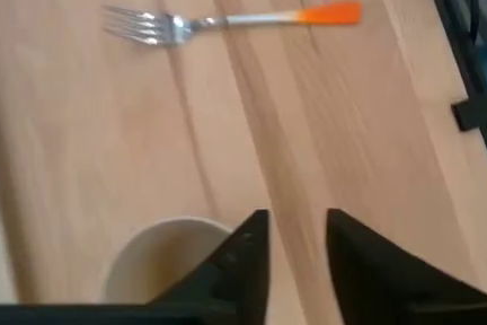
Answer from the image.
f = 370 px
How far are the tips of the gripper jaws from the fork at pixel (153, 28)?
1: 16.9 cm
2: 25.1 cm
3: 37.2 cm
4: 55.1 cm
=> 2
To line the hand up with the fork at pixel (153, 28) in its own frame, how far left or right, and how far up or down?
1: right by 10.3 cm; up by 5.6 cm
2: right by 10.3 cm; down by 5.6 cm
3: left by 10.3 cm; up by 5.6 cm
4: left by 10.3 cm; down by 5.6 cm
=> 3
